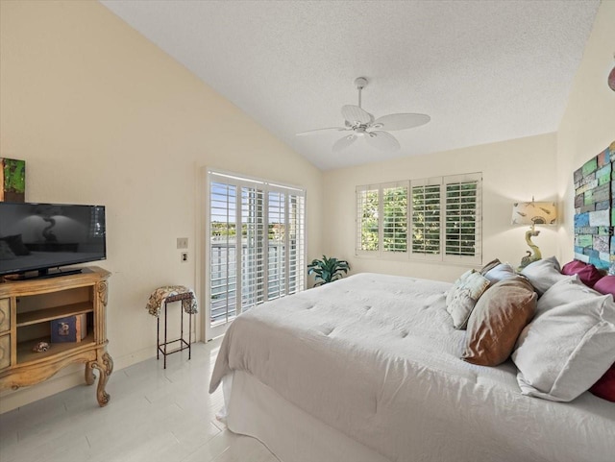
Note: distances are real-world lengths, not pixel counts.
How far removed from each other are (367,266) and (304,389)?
3367 millimetres

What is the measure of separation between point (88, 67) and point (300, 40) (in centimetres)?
187

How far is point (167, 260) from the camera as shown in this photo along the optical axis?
2.87m

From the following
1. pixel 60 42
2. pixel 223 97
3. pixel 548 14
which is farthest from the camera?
pixel 223 97

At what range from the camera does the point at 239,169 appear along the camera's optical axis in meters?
3.53

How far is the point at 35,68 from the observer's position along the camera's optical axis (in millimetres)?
2070

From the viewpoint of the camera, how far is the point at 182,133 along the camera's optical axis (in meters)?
2.95

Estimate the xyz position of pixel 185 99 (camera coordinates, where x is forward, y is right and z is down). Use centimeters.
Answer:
(298, -136, -147)

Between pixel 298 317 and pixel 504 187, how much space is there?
3255 mm

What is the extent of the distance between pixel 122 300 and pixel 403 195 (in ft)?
12.6

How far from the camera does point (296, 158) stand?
4441mm

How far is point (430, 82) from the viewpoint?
8.38 feet

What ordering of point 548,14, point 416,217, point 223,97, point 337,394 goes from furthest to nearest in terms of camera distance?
point 416,217 → point 223,97 → point 548,14 → point 337,394

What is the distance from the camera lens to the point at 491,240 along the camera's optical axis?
11.3ft

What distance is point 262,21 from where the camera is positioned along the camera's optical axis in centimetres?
225

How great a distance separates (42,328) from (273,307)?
183 cm

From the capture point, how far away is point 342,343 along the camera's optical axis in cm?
136

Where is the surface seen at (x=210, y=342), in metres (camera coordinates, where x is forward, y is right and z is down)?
(3.15, -1.14, 1.32)

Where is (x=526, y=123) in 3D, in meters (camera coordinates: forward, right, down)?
(2.99, 2.46, -1.21)

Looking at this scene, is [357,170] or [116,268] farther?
[357,170]

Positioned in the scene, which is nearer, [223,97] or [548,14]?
[548,14]

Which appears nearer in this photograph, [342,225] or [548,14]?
[548,14]

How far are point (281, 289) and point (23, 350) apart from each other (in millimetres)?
2761
